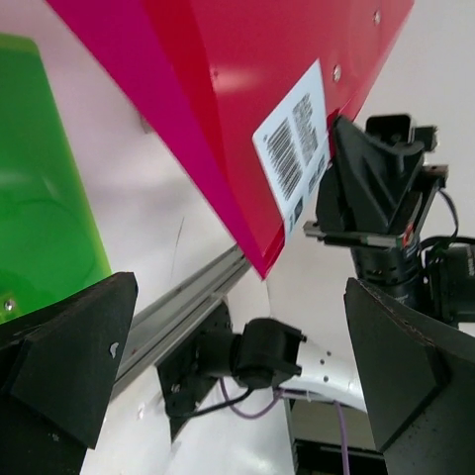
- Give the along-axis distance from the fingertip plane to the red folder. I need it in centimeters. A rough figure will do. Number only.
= 5
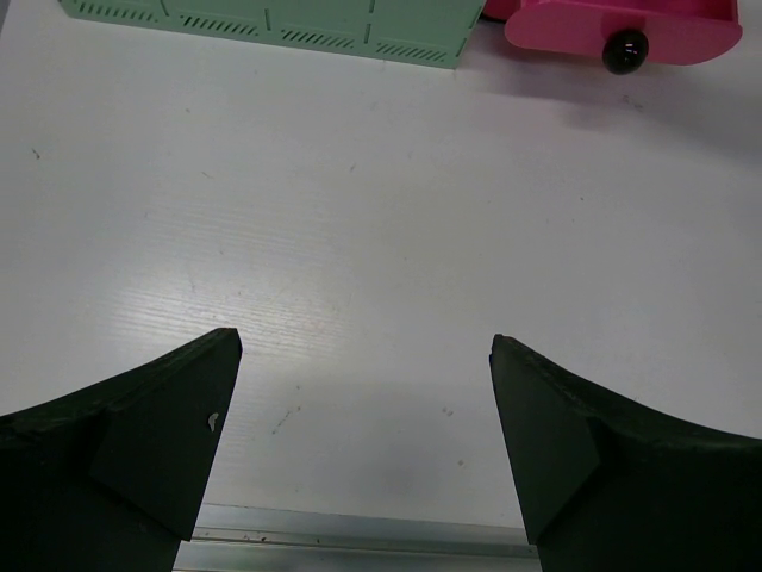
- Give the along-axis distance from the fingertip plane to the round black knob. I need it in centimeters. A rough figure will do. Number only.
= 26
